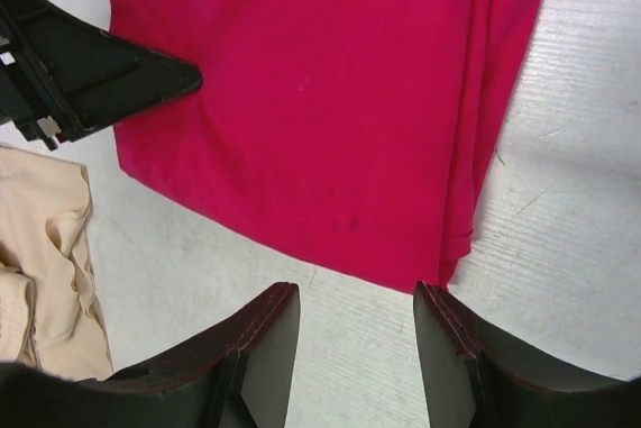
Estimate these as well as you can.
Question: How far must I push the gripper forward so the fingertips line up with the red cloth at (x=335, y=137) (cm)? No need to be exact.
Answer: 11 centimetres.

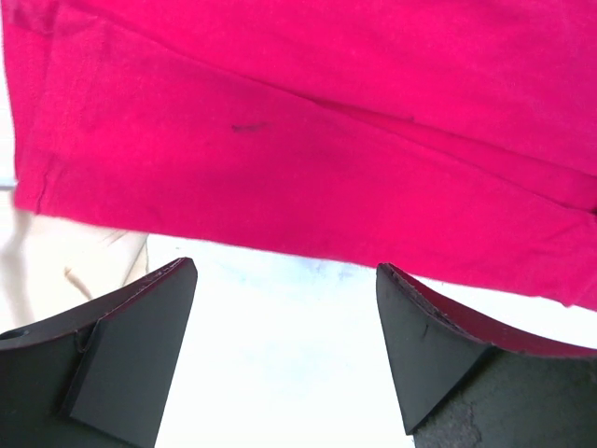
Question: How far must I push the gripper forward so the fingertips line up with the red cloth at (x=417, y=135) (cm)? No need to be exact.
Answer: 13 centimetres.

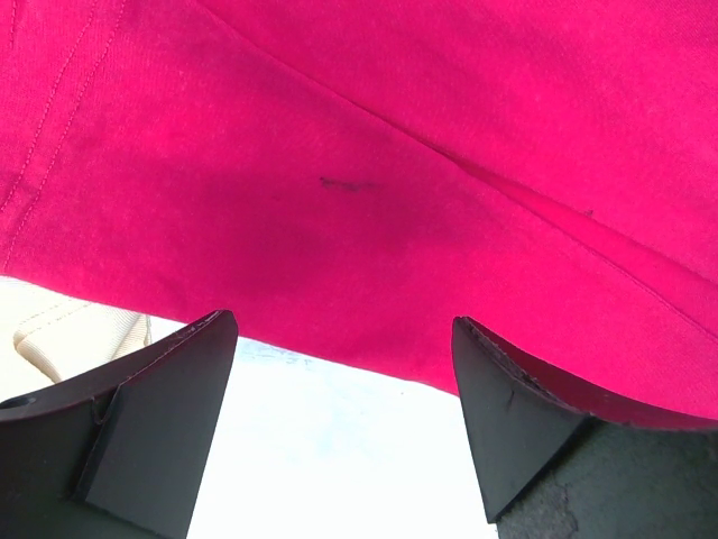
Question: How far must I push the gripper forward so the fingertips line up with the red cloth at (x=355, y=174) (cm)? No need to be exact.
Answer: 6 centimetres.

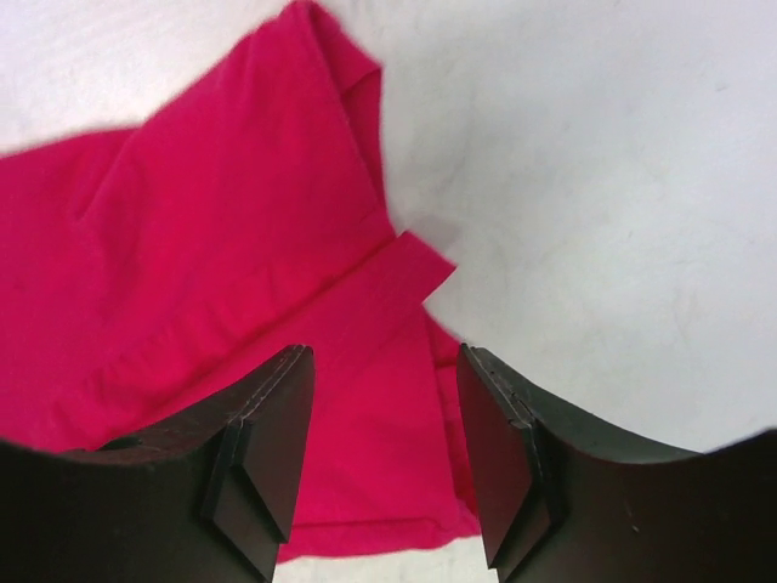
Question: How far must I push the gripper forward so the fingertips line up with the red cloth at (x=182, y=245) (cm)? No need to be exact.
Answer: 7 centimetres.

